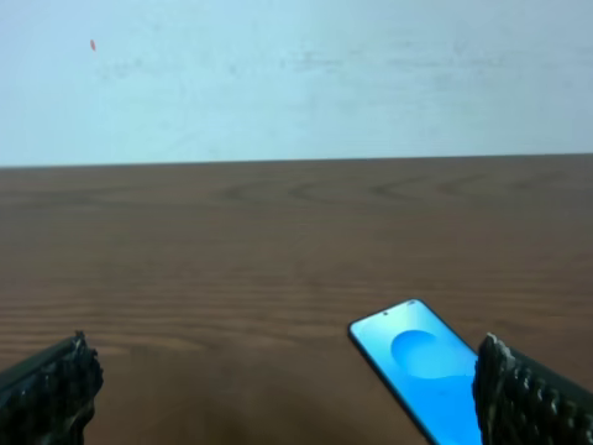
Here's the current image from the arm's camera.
- TCP to the phone at 418,354 along tool axis: 159 mm.
- the phone at 418,354 L/R: Right.
